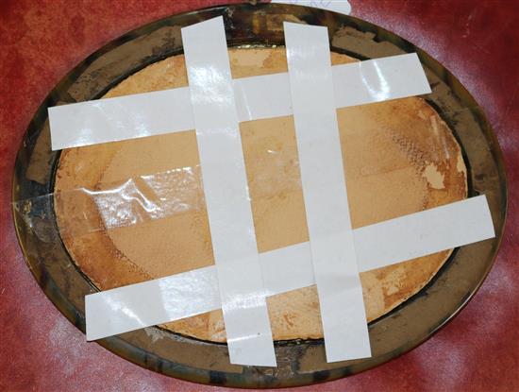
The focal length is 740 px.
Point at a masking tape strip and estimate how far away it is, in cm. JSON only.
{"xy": [286, 269], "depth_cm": 42.0}
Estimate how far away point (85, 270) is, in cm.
40.9
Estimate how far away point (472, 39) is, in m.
0.464
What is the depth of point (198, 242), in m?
0.418
